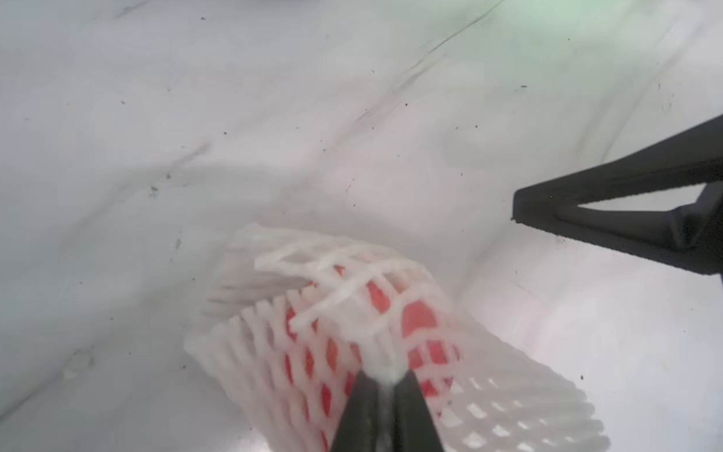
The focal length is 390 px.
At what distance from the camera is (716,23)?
0.403 meters

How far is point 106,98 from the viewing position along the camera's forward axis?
12.8 cm

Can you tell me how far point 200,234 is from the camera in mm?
139

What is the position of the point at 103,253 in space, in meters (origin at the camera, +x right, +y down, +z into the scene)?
(-0.078, 0.007, 0.127)

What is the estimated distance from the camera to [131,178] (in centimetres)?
13.0

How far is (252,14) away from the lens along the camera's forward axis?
15.1 centimetres

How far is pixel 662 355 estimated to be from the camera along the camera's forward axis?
0.889 ft

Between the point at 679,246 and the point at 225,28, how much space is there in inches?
7.15

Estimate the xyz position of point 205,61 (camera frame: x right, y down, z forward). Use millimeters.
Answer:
(-57, -57, 142)

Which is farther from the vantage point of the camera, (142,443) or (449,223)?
(449,223)

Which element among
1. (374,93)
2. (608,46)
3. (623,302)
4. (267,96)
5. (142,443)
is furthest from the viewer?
(608,46)

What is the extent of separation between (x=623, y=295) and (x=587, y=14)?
0.642 ft

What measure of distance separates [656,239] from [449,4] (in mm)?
150

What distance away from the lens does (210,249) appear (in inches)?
5.53

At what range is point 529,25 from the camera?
23.6cm

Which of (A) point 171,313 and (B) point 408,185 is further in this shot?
(B) point 408,185

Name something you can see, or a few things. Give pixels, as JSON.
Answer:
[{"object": "red apple", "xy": [413, 321]}, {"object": "white foam net", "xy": [497, 412]}]
